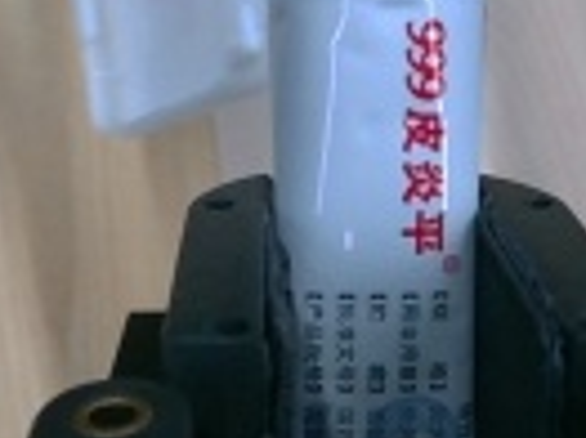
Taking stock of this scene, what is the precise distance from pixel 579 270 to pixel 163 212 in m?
0.206

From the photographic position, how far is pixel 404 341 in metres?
0.094

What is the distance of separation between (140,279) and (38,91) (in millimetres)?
62

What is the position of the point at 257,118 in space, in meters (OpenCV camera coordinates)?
(-0.011, -0.030, 0.293)

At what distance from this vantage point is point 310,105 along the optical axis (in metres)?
0.093

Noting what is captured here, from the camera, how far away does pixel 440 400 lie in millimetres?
94

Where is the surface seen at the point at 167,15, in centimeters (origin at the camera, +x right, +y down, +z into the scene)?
(-2.9, -4.7, 22.1)

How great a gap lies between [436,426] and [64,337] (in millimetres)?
191

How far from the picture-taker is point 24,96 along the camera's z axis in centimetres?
27.7

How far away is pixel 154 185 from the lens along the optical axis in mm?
282

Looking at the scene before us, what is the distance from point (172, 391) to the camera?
0.246 feet

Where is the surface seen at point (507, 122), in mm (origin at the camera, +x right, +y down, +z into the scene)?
(69, -31, 314)

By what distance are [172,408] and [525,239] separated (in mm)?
37

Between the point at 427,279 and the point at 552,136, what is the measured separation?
237 millimetres

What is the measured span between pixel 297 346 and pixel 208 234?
1.4 centimetres

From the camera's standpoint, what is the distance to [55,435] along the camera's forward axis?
7.0 cm

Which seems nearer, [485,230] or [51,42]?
[485,230]

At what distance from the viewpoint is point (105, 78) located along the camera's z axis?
0.230 meters

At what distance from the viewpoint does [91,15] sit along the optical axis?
23.1 centimetres
